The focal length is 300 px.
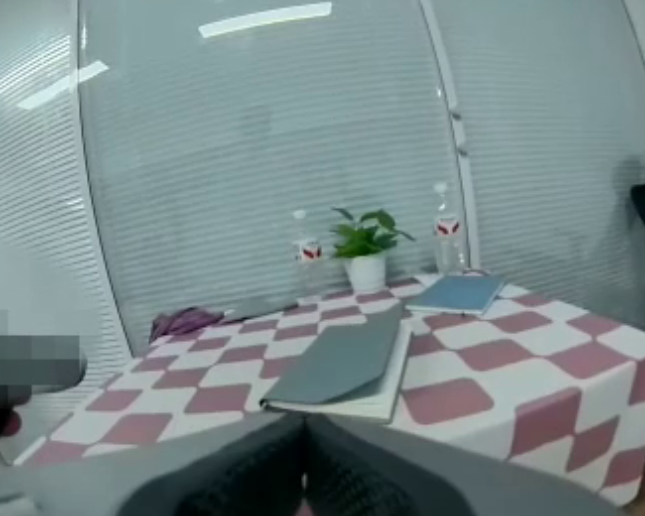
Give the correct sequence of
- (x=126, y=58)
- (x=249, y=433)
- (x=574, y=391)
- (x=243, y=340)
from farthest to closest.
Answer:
(x=126, y=58) > (x=243, y=340) > (x=574, y=391) > (x=249, y=433)

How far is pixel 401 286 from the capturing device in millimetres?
734

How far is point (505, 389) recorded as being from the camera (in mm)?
274

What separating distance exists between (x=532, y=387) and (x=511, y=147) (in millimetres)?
816

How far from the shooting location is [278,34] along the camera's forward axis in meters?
0.745

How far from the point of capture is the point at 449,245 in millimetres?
709

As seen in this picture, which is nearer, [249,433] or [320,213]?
[249,433]

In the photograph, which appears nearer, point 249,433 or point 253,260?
point 249,433

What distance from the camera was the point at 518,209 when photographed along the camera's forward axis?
0.846 meters

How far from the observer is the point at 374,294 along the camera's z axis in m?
0.715

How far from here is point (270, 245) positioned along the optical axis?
82.5 cm

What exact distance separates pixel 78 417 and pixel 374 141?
883mm

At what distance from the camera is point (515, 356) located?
33.0 cm

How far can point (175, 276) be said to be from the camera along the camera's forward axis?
2.687ft

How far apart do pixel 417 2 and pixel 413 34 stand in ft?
0.404

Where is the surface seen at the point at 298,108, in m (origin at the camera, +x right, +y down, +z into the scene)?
(-0.062, -0.414, 0.779)

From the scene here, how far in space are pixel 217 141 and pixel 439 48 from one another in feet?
2.309

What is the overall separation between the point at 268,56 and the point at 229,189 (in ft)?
1.307

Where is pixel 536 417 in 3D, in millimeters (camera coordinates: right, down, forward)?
(209, 151, 235)

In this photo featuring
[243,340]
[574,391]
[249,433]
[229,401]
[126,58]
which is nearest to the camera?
[249,433]

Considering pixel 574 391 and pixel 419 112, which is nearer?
pixel 574 391

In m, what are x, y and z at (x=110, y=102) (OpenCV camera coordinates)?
(-0.639, -0.483, 0.736)

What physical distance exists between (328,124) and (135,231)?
637 millimetres
